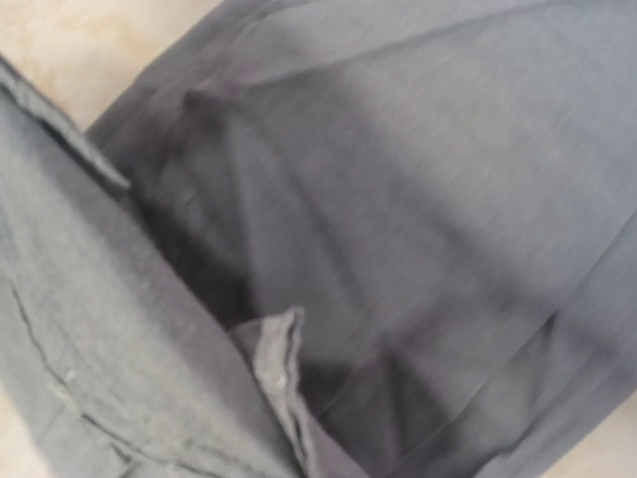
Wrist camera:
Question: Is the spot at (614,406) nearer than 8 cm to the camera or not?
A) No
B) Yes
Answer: A

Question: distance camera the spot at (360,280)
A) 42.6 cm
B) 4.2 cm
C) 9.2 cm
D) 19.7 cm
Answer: D

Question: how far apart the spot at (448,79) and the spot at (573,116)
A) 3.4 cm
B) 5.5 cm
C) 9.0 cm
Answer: B

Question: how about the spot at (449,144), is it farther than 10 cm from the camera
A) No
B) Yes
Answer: B

